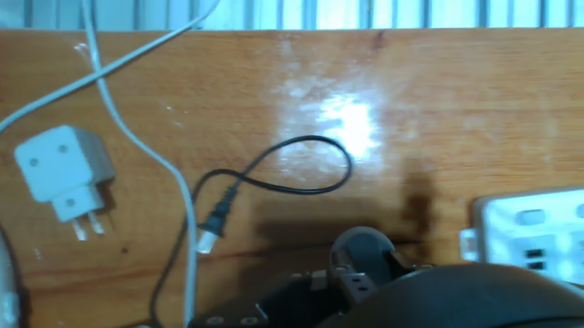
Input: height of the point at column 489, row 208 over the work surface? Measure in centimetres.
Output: Approx. 3 cm
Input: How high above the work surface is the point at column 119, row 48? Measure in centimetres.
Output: Approx. 0 cm
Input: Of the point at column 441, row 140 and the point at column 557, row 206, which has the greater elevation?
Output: The point at column 557, row 206
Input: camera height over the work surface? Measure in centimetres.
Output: Approx. 33 cm
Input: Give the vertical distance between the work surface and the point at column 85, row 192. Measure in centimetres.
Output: Approx. 4 cm
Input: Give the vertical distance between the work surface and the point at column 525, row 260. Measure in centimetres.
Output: Approx. 3 cm
